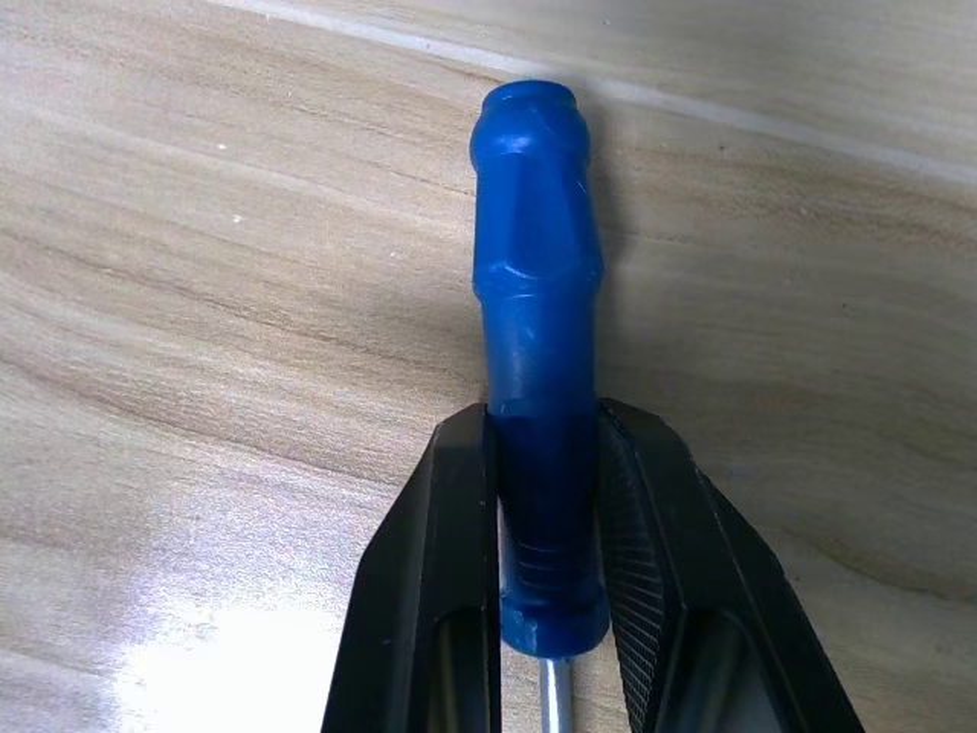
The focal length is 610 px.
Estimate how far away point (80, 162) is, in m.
0.113
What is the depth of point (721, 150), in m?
0.110
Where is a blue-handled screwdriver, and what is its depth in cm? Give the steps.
Location: (536, 304)
Endpoints: (533, 81), (547, 656)
Apparent span = sqrt((547 - 533)^2 + (656 - 81)^2) = 575 px
Actual span: about 8.8 cm
Distance = focal length * actual span / apparent span = 610 * 8.8 / 575 = 9.3 cm
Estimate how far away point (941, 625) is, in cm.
10.5
